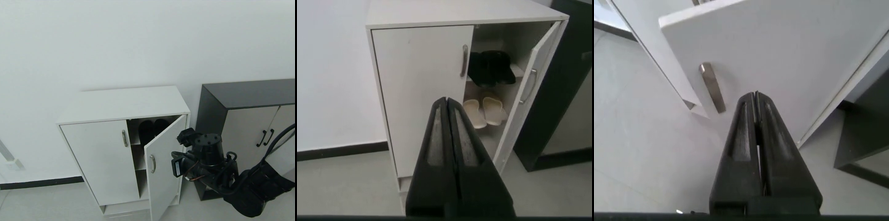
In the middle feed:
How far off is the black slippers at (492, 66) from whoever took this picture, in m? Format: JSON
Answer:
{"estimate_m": 0.736}
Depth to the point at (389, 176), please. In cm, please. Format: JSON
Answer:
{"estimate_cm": 102.3}
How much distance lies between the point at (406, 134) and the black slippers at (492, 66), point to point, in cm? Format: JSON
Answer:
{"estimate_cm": 38.7}
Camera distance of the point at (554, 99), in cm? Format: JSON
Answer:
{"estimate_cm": 83.9}
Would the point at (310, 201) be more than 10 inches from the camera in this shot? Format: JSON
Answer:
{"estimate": true}
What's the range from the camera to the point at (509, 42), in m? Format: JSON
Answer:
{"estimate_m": 0.824}
